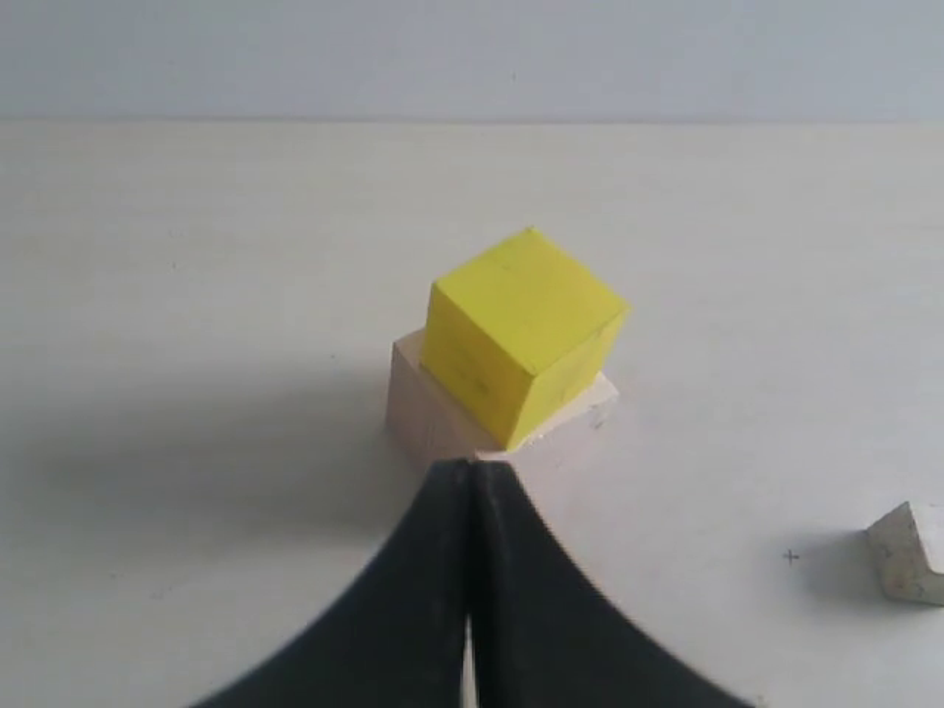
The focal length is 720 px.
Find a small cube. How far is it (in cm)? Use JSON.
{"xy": [913, 550], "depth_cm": 37.4}
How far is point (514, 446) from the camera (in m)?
0.320
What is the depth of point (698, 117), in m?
0.645
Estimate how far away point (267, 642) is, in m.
0.330
